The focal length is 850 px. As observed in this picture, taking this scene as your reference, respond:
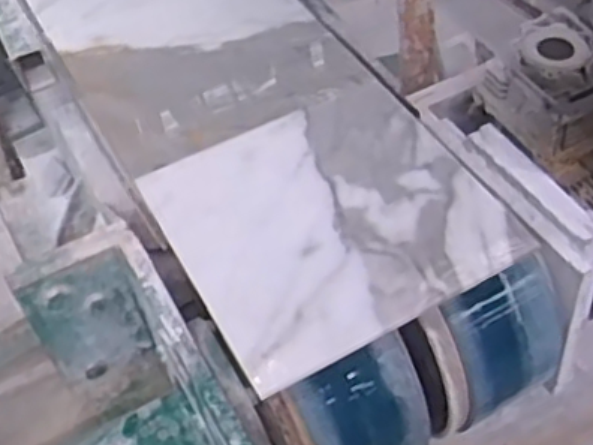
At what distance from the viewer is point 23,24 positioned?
3.657ft

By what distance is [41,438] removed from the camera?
4.502 feet

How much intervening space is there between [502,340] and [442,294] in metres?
0.10

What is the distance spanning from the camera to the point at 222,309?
787mm

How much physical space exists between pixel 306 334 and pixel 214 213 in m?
0.17

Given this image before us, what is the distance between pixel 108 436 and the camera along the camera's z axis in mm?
834

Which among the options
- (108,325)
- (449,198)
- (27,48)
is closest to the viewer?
(449,198)

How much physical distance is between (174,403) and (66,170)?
0.63m

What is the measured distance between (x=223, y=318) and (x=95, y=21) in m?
0.51

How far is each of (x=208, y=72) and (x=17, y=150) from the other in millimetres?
622

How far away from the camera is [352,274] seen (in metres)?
0.80

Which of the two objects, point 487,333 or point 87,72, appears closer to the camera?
point 487,333

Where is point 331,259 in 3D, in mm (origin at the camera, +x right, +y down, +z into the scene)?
(35, 36, 815)

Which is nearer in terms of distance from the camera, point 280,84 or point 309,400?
point 309,400

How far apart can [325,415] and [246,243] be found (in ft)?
0.60

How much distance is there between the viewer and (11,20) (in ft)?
3.70

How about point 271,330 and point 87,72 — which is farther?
point 87,72

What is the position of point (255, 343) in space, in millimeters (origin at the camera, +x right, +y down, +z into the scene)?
(-35, 108, 769)

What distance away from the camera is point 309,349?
0.77m

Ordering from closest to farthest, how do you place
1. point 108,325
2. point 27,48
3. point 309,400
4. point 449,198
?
1. point 309,400
2. point 449,198
3. point 108,325
4. point 27,48

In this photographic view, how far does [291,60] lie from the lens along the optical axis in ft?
3.29

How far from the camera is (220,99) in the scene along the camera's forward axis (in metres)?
0.98

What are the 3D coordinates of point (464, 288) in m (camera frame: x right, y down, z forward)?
(0.156, 0.061, 0.772)
